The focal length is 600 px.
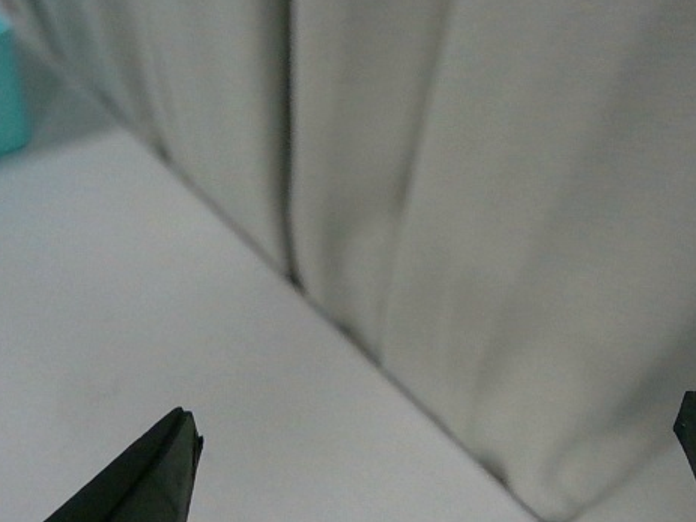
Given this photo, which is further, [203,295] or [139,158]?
[139,158]

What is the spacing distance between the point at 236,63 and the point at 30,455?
0.245 meters

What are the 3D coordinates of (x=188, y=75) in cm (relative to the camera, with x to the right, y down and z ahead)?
(-9.8, -11.4, 37.3)

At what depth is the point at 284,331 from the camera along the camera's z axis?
0.415 meters

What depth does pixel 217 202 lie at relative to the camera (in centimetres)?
46.8

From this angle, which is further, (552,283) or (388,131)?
(388,131)

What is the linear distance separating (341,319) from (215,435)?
0.110m

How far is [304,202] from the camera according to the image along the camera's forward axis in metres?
0.342

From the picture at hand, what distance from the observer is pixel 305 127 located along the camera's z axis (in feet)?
0.975

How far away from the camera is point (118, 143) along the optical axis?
0.552m

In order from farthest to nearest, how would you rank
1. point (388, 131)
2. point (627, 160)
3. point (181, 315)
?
point (181, 315) → point (388, 131) → point (627, 160)

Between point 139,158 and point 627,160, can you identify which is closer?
point 627,160

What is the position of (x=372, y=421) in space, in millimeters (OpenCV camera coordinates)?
(15, 101, 371)

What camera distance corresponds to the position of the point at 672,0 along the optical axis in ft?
0.455

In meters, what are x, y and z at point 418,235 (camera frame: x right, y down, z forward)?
(0.030, -0.011, 0.255)

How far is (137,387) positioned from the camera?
373mm

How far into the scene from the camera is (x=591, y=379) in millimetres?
222

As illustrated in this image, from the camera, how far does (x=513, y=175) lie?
0.197 metres

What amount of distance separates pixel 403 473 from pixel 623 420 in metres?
0.159

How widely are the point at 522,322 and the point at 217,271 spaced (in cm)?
27.2

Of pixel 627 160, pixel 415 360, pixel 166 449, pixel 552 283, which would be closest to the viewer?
pixel 166 449

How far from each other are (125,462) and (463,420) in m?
0.266

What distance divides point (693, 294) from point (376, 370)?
9.73 inches
